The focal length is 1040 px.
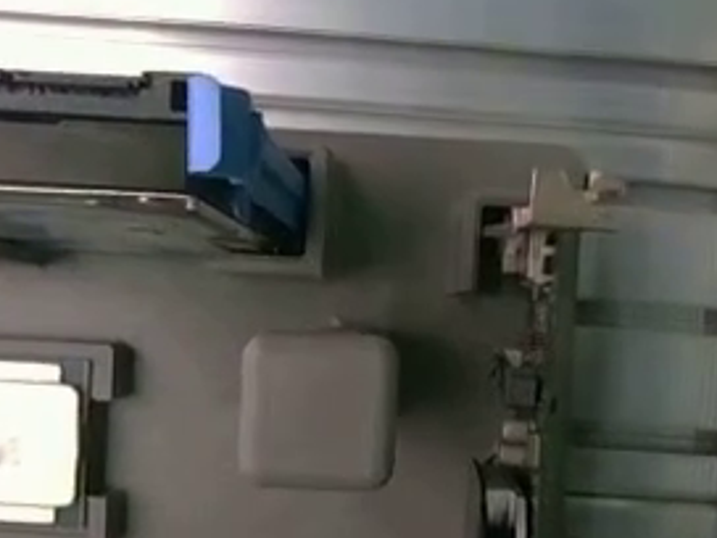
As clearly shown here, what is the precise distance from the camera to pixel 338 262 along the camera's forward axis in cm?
33.3

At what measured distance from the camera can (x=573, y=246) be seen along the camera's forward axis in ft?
1.01

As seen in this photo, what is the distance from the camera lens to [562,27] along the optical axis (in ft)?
1.11

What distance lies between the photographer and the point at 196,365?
13.18 inches

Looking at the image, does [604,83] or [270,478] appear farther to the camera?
[604,83]

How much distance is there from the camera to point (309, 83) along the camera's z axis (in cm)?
34.5

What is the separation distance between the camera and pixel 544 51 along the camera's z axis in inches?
13.37

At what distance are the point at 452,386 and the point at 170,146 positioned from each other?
16.9cm

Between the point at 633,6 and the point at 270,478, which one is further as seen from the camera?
the point at 633,6

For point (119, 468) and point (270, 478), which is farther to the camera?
point (119, 468)

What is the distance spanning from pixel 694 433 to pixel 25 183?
9.15 inches

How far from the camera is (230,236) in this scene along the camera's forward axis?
0.827 ft

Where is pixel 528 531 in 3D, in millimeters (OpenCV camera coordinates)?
(42, 65, 253)

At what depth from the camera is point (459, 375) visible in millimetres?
331

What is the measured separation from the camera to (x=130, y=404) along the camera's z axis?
0.34m

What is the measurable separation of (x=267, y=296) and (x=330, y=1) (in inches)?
3.86

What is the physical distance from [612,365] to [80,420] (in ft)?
0.56

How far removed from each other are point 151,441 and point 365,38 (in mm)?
147

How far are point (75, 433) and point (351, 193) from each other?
11.3cm

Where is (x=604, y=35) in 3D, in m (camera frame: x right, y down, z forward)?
(0.081, -0.076, 0.338)

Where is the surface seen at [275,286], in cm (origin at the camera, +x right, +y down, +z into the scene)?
(-2.6, 0.6, 33.4)
